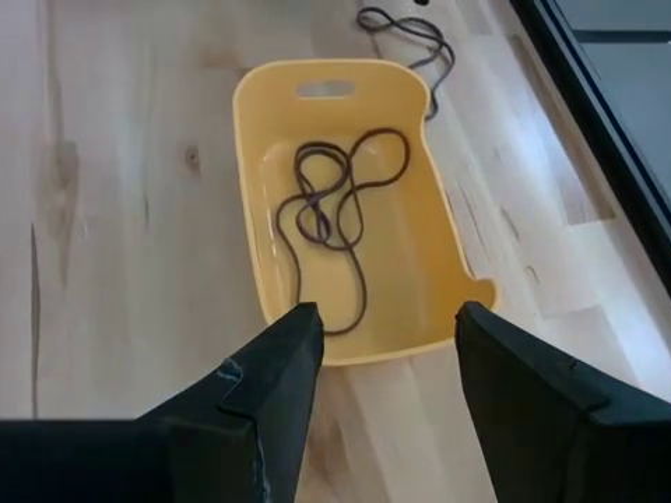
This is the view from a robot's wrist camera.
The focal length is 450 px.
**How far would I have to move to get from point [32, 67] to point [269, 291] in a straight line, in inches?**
7.9 inches

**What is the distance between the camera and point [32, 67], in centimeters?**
27.6 centimeters

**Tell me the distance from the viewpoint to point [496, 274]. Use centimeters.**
26.9 centimeters

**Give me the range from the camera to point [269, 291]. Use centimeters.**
23.2 centimeters

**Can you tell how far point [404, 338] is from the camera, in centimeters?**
23.8 centimeters

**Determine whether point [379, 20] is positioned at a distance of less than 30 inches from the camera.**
yes

